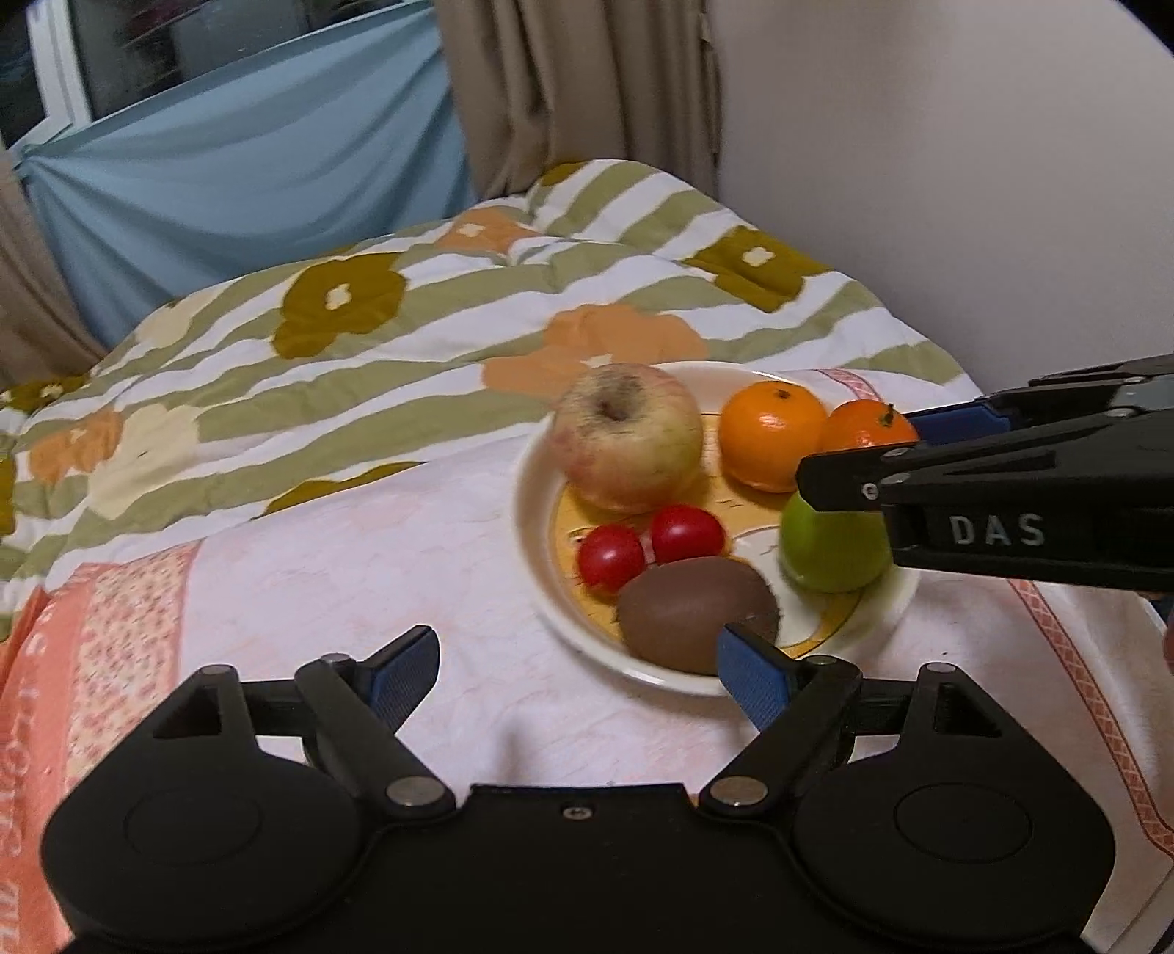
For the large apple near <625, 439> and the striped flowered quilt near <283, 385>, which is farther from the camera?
striped flowered quilt
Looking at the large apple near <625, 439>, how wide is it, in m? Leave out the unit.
0.068
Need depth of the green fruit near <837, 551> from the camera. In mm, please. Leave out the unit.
209
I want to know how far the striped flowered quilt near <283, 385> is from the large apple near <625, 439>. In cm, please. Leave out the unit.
66.0
